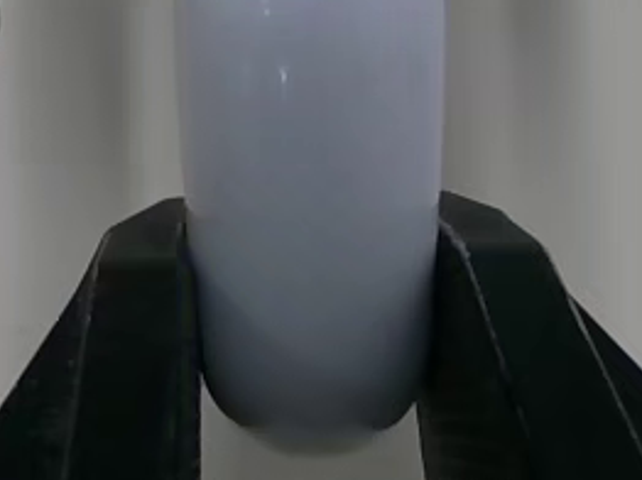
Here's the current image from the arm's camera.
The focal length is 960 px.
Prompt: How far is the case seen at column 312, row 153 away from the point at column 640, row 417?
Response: A string stretched from the case seen at column 312, row 153 to the point at column 640, row 417 would measure 2.9 cm.

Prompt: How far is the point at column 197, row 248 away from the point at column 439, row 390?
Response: A string stretched from the point at column 197, row 248 to the point at column 439, row 390 would measure 2.3 cm.

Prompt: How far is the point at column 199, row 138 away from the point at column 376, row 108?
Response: A string stretched from the point at column 199, row 138 to the point at column 376, row 108 would measure 1.4 cm.

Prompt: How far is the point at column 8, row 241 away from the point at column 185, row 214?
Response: A string stretched from the point at column 8, row 241 to the point at column 185, row 214 would measure 7.7 cm.

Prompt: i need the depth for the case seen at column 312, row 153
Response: From where the picture was taken, the case seen at column 312, row 153 is about 6.9 cm away.

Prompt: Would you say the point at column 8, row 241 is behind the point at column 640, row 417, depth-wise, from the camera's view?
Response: yes

